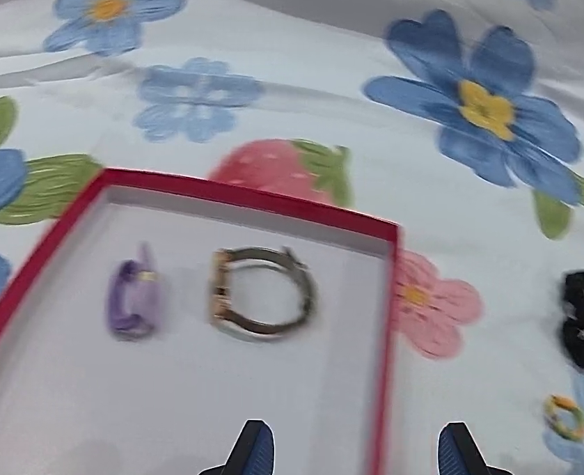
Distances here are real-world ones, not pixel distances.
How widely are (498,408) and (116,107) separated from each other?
0.38 meters

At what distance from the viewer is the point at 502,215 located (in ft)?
1.09

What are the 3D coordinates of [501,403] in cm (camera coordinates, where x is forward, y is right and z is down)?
(21.6, 12.2, 9.5)

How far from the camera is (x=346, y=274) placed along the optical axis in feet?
0.89

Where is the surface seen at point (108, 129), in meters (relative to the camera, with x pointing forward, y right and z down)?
(0.340, -0.158, -0.098)

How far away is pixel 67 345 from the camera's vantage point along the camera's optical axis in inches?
8.34

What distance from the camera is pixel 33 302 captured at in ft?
0.73

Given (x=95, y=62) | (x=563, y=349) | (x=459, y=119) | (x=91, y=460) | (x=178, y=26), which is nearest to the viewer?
(x=91, y=460)

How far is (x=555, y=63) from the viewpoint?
463 mm

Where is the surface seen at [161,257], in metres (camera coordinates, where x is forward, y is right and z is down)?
(0.265, -0.083, 0.010)

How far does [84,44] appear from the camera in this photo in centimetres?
36.8

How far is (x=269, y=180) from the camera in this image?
1.058ft

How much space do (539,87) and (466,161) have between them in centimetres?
23.4

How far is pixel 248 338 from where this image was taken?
230 mm

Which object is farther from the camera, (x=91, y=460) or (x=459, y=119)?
(x=459, y=119)

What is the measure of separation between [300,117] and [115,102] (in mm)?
169

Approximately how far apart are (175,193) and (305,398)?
16.7cm

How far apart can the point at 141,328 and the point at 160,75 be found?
251 millimetres

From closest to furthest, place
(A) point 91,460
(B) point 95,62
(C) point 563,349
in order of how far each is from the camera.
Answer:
(A) point 91,460, (C) point 563,349, (B) point 95,62

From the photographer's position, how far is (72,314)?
0.23 meters

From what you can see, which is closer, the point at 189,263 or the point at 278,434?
the point at 278,434

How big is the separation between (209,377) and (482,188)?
0.28 meters
